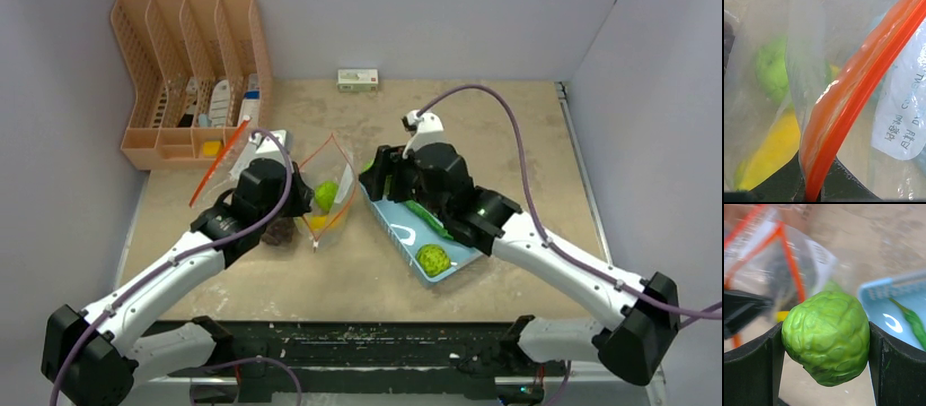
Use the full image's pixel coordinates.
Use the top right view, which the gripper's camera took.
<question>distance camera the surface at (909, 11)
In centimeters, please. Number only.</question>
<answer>8.5</answer>
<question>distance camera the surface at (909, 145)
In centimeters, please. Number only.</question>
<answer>18.0</answer>
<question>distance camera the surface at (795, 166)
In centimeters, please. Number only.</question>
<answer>10.3</answer>
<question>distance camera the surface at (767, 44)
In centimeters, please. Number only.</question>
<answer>31.2</answer>
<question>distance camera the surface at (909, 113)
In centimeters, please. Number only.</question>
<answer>17.8</answer>
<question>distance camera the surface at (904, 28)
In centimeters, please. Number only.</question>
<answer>8.2</answer>
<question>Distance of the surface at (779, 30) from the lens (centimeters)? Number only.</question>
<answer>32.1</answer>
